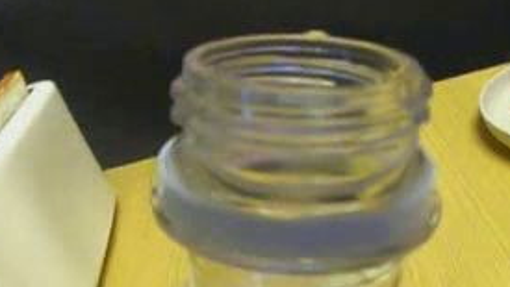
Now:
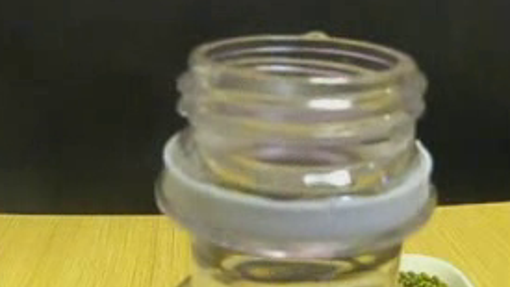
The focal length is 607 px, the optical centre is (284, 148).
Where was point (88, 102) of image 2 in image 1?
[160, 76]
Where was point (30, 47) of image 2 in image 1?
[107, 50]
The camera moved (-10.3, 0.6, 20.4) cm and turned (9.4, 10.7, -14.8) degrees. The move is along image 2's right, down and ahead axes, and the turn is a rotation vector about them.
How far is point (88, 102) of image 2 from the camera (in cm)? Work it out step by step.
Same point in image 1: (160, 76)
Lens distortion: too large to triangulate
Estimated depth ≈ 51.6 cm
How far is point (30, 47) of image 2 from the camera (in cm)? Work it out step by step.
Same point in image 1: (107, 50)
Lens distortion: too large to triangulate
Estimated depth ≈ 48.8 cm
